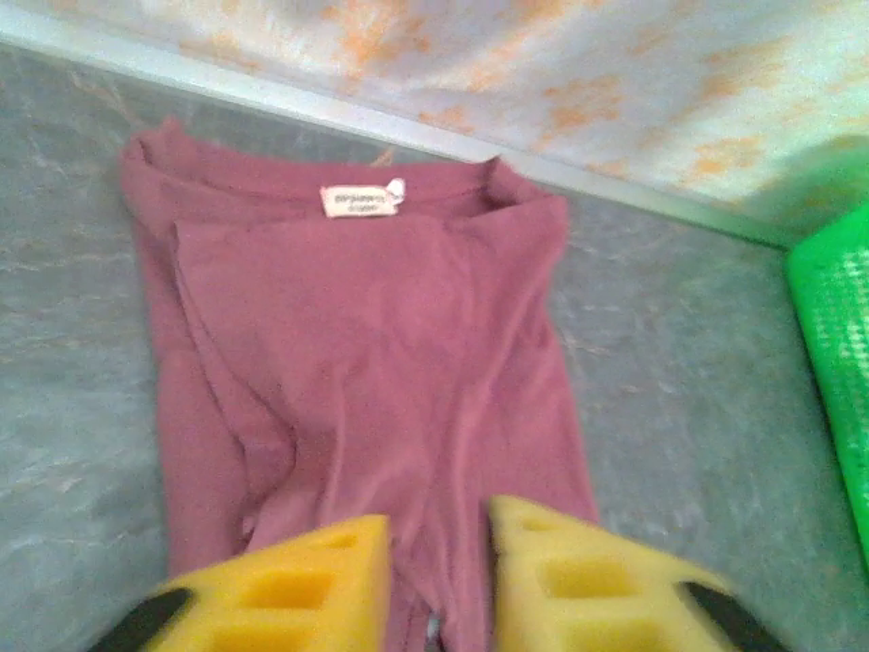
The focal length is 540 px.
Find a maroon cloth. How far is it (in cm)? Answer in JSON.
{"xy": [357, 367], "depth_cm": 25.8}
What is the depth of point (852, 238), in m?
0.41
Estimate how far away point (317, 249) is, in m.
0.26
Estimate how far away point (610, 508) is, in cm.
30.8
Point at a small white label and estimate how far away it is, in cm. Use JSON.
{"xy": [342, 200], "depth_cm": 27.6}
